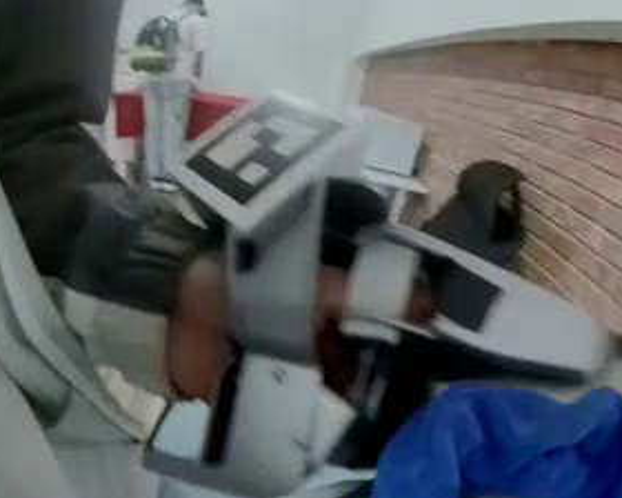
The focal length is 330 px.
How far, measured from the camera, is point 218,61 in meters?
3.601

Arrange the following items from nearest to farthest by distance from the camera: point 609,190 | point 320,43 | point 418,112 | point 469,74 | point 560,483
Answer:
point 560,483
point 609,190
point 469,74
point 418,112
point 320,43

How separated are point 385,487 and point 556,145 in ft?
3.417

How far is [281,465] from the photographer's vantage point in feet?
0.312

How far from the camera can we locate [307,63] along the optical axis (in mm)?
3575

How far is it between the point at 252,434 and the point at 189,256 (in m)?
0.064

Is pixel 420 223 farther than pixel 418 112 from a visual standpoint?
No

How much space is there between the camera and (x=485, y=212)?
801 mm

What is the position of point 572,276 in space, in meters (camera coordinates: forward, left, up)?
(0.661, -0.630, -0.045)

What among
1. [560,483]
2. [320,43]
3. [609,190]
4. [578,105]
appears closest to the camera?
[560,483]

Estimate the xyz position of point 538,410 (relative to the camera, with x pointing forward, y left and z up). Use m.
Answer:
(0.078, -0.067, -0.048)

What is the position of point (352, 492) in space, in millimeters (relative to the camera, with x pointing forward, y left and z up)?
(84, -8, -71)

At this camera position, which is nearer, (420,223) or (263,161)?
(263,161)

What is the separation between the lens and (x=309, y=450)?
0.098m

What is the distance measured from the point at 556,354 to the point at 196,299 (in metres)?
0.127

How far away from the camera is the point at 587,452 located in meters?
0.069

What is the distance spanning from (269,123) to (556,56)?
114.7 centimetres

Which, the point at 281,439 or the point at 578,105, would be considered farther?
the point at 578,105

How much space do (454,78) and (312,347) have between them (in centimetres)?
179.7

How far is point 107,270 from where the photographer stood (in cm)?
12.1

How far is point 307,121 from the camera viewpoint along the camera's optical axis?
5.39 inches

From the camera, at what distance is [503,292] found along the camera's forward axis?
98mm

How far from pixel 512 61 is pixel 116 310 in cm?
141.5
